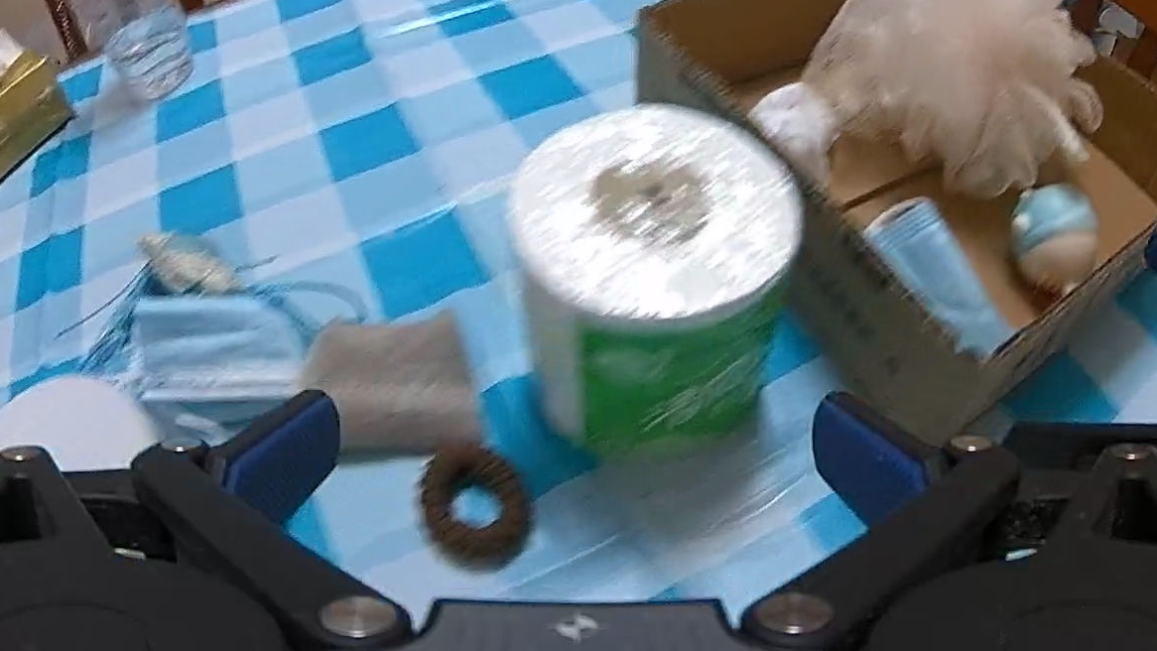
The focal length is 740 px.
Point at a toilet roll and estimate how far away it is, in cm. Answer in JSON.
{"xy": [655, 272], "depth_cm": 22.6}
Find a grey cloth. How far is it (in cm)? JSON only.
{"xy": [397, 381], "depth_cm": 29.1}
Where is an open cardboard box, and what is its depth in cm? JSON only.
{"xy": [883, 297], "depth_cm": 26.0}
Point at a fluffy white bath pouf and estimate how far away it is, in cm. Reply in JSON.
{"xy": [953, 54], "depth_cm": 31.9}
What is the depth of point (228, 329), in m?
0.30
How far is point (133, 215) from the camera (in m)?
0.40
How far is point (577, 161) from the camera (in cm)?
26.4
